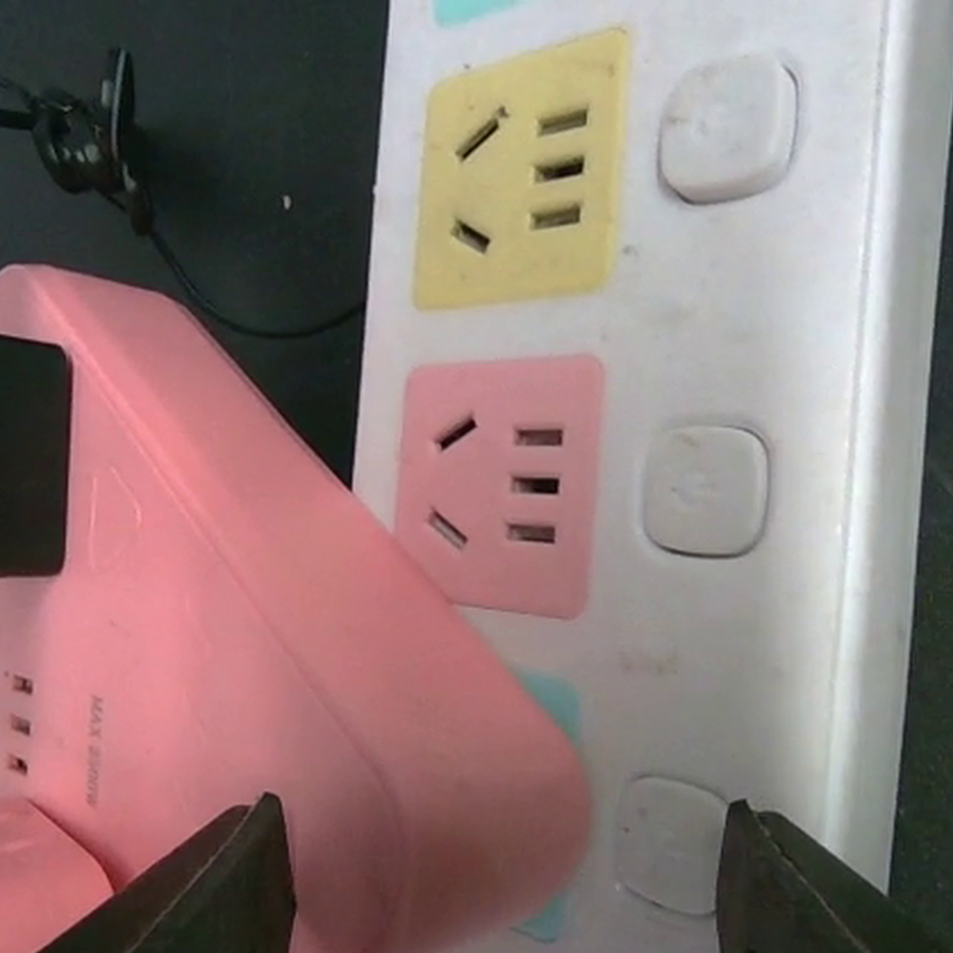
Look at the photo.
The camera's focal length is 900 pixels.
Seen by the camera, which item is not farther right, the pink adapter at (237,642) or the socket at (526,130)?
The pink adapter.

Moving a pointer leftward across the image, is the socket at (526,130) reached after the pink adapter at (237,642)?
No.

